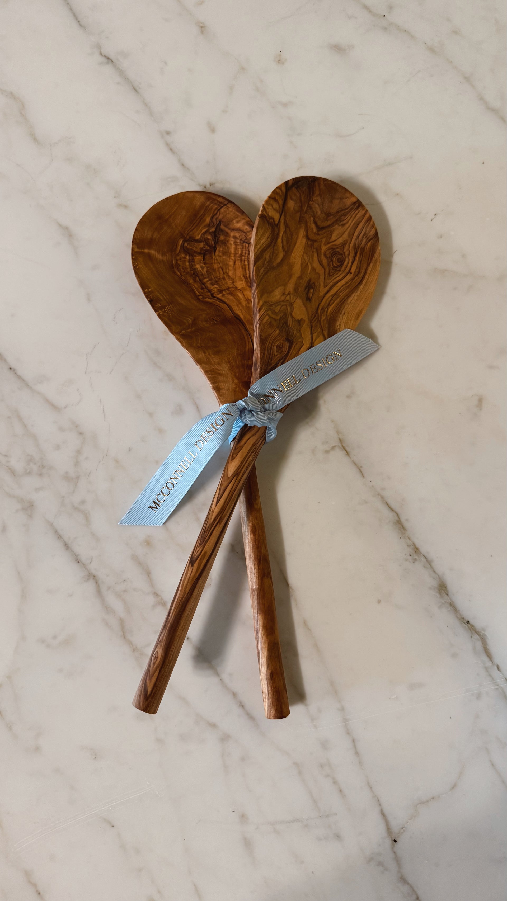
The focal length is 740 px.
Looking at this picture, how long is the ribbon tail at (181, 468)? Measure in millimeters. 84 millimeters
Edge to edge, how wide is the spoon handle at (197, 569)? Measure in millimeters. 12 millimeters
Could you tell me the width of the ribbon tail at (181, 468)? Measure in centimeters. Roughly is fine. 2 centimeters
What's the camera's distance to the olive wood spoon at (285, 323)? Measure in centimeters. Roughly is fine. 41 centimeters
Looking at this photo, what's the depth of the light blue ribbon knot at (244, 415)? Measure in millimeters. 395 millimeters
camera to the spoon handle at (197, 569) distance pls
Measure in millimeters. 375 millimeters
